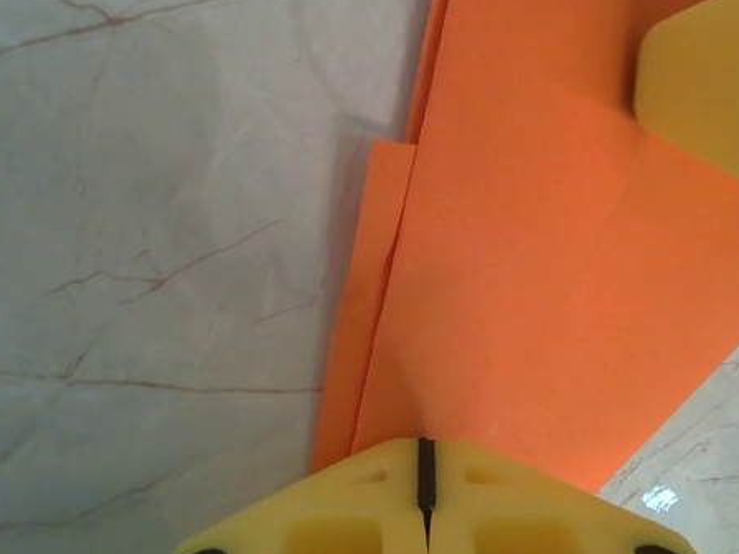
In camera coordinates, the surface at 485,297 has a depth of 9.4 centimeters.
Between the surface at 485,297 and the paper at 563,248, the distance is 1.5 centimeters.
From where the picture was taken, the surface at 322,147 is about 8.1 centimeters away.
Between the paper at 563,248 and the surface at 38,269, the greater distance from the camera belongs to the paper at 563,248.
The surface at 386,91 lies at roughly 8.3 centimeters from the camera.
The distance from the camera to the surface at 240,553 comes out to 6.5 centimeters.
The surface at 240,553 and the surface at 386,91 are 5.6 centimeters apart.
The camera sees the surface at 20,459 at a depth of 7.7 centimeters.
